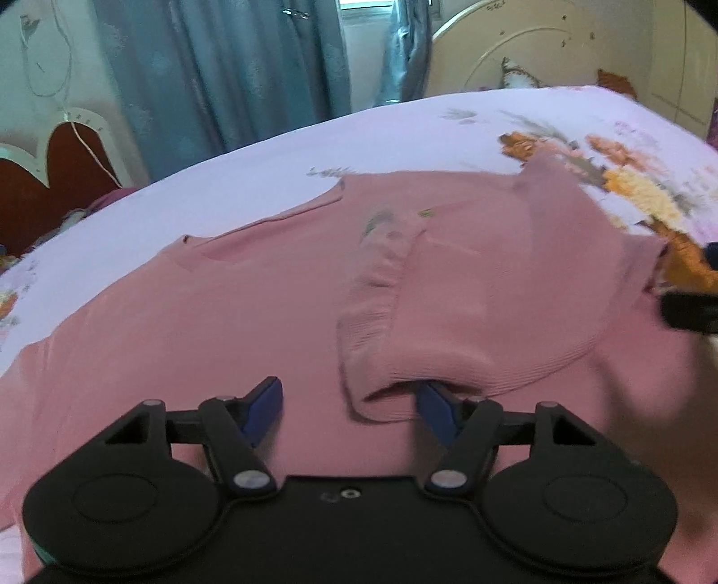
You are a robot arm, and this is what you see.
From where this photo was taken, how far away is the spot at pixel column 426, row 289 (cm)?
~17.1 cm.
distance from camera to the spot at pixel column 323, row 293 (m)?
~0.220 m.
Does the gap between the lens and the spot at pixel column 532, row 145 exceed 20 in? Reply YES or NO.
NO.
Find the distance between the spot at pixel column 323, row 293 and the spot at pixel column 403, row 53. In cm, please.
~129.7 cm.
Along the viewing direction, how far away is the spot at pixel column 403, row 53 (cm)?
~103.2 cm.
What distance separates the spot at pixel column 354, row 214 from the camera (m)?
~0.276 m.
